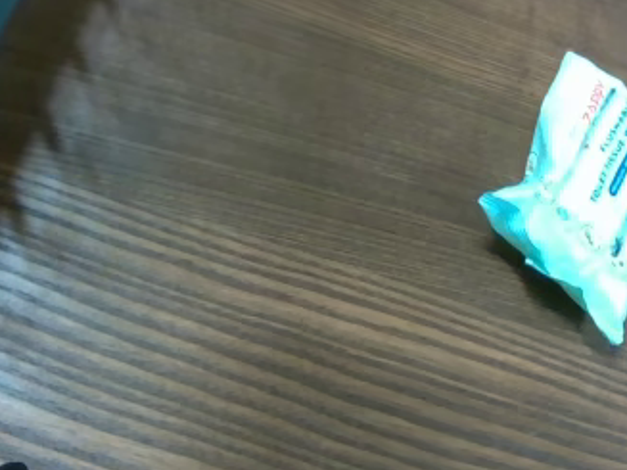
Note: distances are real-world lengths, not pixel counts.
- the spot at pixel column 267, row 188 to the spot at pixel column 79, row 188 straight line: 7.3 cm
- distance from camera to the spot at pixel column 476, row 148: 29.7 cm
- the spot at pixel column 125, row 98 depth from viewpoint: 27.4 cm
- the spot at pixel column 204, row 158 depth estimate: 26.8 cm
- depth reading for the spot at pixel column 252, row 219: 25.8 cm
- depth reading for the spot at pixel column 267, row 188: 26.6 cm
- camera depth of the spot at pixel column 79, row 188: 25.2 cm
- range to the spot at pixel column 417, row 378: 24.0 cm
